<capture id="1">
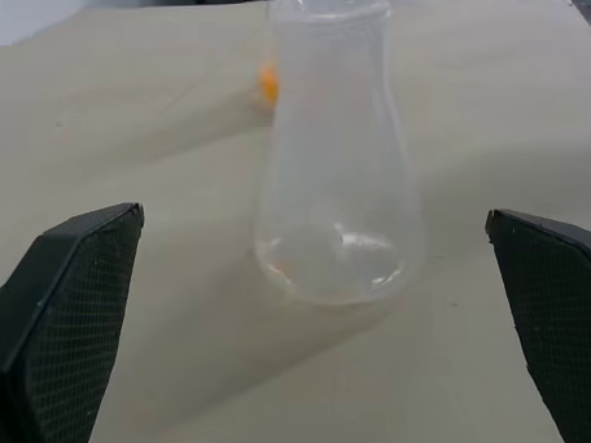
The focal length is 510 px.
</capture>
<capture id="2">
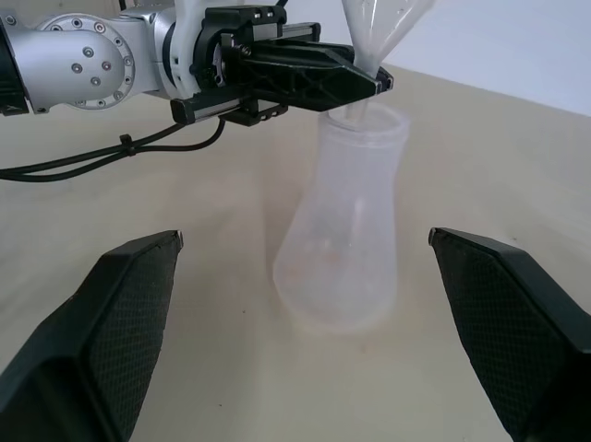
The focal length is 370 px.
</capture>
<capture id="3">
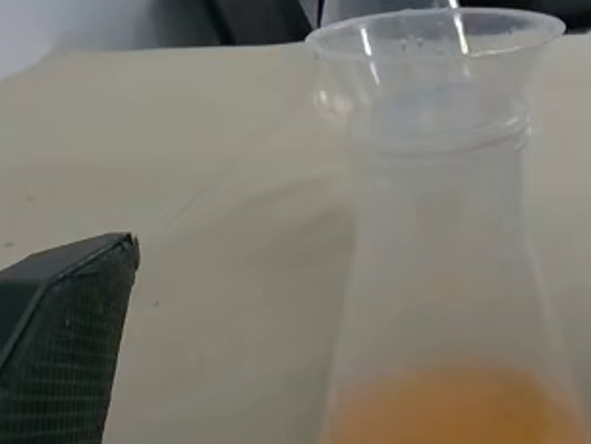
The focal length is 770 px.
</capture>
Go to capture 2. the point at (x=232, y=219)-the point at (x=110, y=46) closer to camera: the point at (x=110, y=46)
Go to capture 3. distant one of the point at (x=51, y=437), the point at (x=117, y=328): the point at (x=117, y=328)
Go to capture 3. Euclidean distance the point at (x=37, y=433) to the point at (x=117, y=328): 27 millimetres
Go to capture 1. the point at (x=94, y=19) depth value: 855 millimetres
